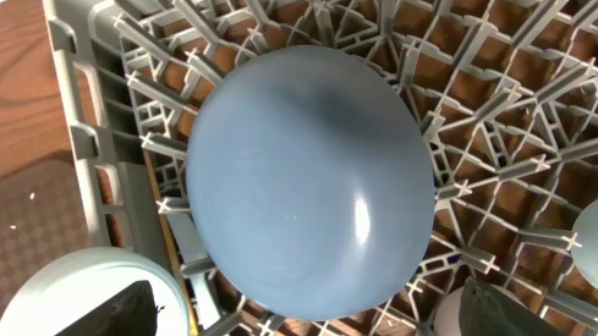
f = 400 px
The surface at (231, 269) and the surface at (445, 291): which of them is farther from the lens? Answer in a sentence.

Comparing the surface at (231, 269) with the surface at (445, 291), the object at greater depth is the surface at (445, 291).

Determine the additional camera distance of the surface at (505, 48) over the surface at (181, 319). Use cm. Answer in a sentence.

The surface at (505, 48) sits deeper in the scene than the surface at (181, 319), by 7.5cm.

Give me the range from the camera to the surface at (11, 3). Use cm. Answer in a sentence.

The depth of the surface at (11, 3) is 46.2cm.

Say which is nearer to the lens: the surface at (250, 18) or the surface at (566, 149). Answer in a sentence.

Of the surface at (250, 18) and the surface at (566, 149), the camera is closer to the surface at (566, 149).

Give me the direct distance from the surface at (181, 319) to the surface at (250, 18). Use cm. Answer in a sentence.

The vector from the surface at (181, 319) to the surface at (250, 18) has a length of 28.3cm.

